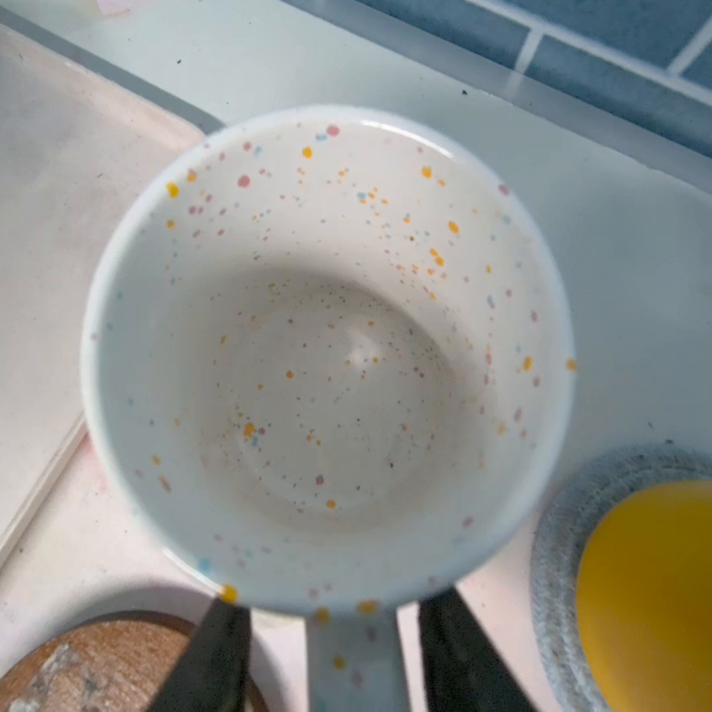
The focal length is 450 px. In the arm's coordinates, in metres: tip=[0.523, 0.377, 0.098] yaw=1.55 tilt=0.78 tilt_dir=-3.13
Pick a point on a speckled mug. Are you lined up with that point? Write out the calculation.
Speckled mug: at (328, 359)
Spot straight below the gripper: (323, 589)
Offset right in the image ≈ 0.001 m
Offset up in the image ≈ 0.061 m
Image right, in the arm's axes = (cos(yaw), sin(yaw)) = (cos(1.55), sin(1.55)) = (0.021, 1.000)
Image up, in the arm's axes = (-sin(yaw), cos(yaw)) = (-1.000, 0.021)
Move = offset right × image right + offset up × image up = 0.001 × (0.021, 1.000) + 0.061 × (-1.000, 0.021) = (-0.061, 0.002) m
Goal = tip + move = (0.523, 0.377) + (-0.061, 0.002) = (0.462, 0.379) m
Length of the move = √((-0.061)² + 0.002²) = 0.061 m
Lined up (within 0.02 m)? 0.061 ≥ 0.02, so no
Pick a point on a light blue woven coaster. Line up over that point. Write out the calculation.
Light blue woven coaster: at (556, 551)
Spot straight below the gripper: (323, 589)
Offset right in the image ≈ 0.084 m
Offset up in the image ≈ -0.001 m
Image right, in the arm's axes = (cos(yaw), sin(yaw)) = (cos(1.55), sin(1.55)) = (0.021, 1.000)
Image up, in the arm's axes = (-sin(yaw), cos(yaw)) = (-1.000, 0.021)
Move = offset right × image right + offset up × image up = 0.084 × (0.021, 1.000) + (-0.001) × (-1.000, 0.021) = (0.003, 0.084) m
Goal = tip + move = (0.523, 0.377) + (0.003, 0.084) = (0.526, 0.461) m
Length of the move = √(0.003² + 0.084²) = 0.084 m
Lined up already (within 0.02 m)? 0.084 ≥ 0.02, so no
